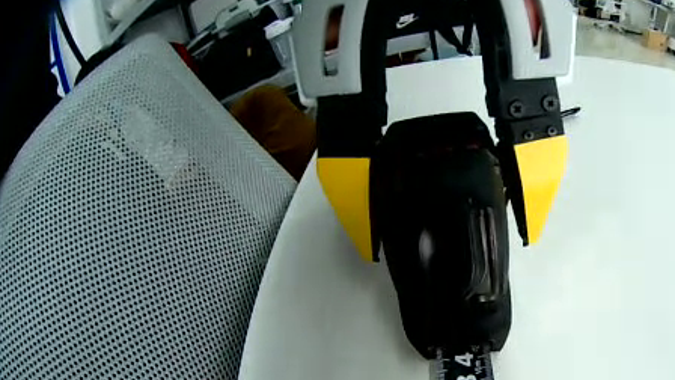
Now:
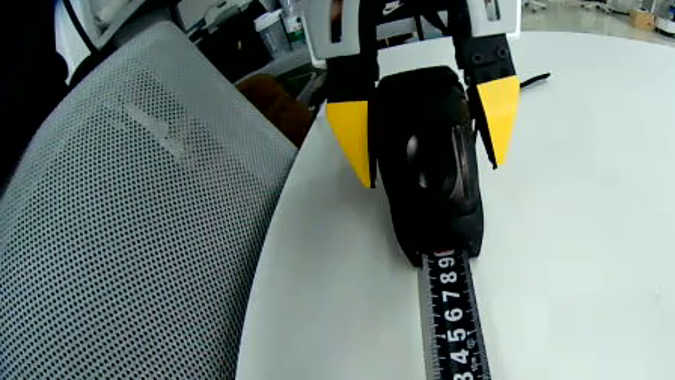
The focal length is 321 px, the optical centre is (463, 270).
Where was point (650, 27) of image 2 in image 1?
[662, 48]
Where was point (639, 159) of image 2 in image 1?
[666, 210]
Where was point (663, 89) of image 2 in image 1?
out of view
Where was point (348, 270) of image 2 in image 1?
[348, 336]
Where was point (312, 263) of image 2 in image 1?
[309, 322]
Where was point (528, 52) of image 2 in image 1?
hidden
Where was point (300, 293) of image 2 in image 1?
[296, 356]
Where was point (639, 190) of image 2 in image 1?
[667, 250]
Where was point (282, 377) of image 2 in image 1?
out of view
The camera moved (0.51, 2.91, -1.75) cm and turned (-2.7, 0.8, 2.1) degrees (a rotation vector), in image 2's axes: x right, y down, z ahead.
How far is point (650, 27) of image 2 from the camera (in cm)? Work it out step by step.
Match in image 1: (662, 48)
Lens distortion: too large to triangulate
Depth ≈ 261.8 cm
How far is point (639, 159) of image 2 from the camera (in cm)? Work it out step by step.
Match in image 1: (666, 210)
Lens distortion: too large to triangulate
Depth ≈ 21.2 cm
